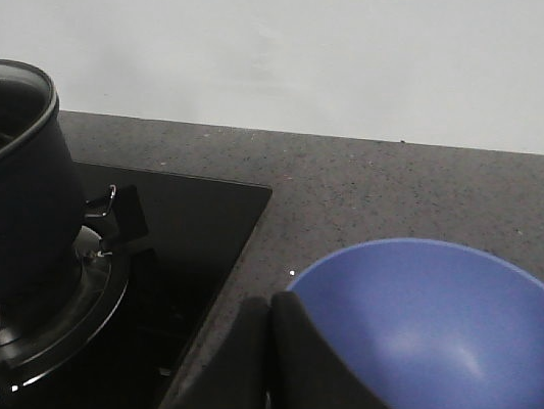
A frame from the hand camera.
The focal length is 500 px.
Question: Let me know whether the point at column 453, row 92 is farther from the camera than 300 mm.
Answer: Yes

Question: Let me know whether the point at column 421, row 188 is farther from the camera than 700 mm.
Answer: No

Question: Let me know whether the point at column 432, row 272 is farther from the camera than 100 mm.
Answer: Yes

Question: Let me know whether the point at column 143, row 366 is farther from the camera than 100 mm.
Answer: Yes

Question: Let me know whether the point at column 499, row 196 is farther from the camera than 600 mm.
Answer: No

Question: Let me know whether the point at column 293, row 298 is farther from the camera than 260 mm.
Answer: No

